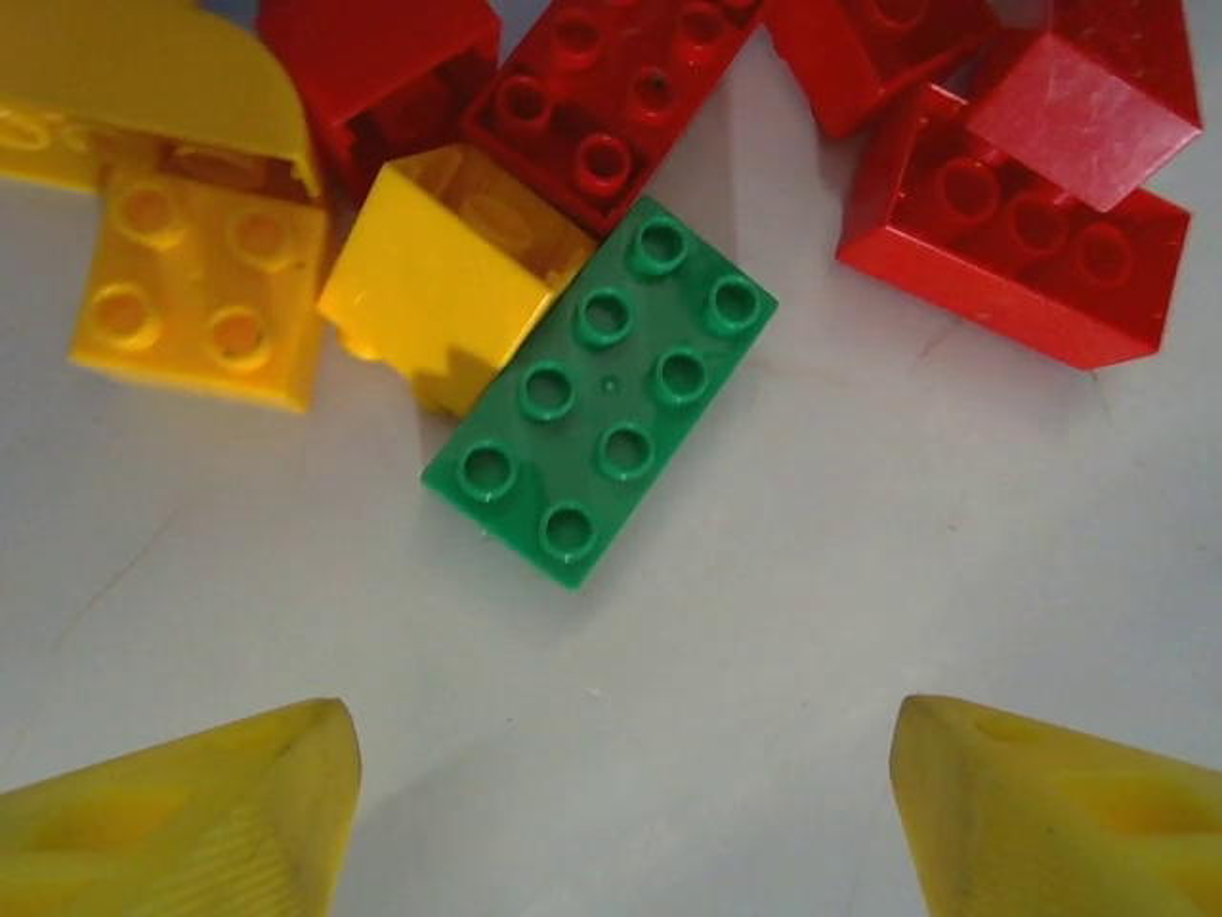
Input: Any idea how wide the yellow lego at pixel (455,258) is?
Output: Roughly 3 centimeters
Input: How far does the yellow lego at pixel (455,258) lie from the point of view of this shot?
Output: Roughly 11 centimeters
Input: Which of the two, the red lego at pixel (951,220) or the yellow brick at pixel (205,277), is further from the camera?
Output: The red lego
